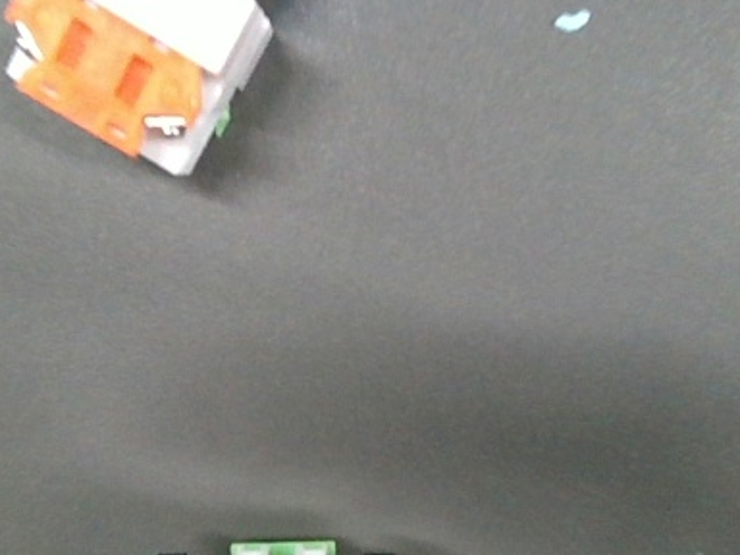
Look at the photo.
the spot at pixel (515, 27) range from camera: 159 mm.
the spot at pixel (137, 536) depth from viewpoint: 173 mm.
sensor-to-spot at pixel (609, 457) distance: 173 mm.
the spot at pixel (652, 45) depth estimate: 160 mm.
